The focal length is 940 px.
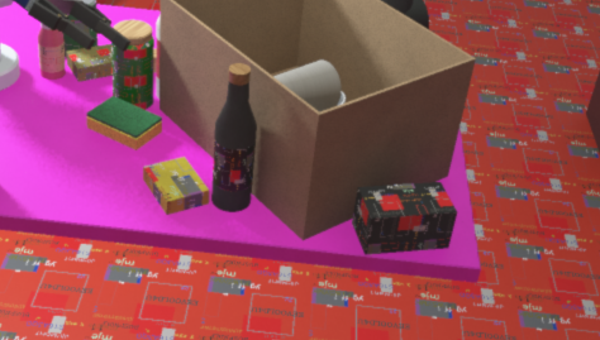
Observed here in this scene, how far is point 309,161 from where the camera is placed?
128.4cm

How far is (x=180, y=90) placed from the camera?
1519 mm

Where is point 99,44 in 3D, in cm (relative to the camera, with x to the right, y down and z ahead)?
(-37.8, -23.6, 175.6)

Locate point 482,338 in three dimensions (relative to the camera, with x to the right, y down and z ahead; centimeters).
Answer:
(48.6, 44.8, 251.3)

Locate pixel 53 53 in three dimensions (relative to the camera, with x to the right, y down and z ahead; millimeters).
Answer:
(-427, -202, 1614)

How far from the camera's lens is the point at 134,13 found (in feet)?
6.132

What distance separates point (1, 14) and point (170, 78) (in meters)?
0.489

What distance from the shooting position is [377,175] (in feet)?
4.573

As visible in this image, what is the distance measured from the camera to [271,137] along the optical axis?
4.403 feet

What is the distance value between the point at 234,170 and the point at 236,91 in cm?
12.5

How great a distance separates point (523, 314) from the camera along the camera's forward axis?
2.601 meters

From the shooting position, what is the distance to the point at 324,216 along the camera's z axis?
1.365 metres

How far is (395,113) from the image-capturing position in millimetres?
1338

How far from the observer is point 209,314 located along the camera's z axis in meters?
2.485
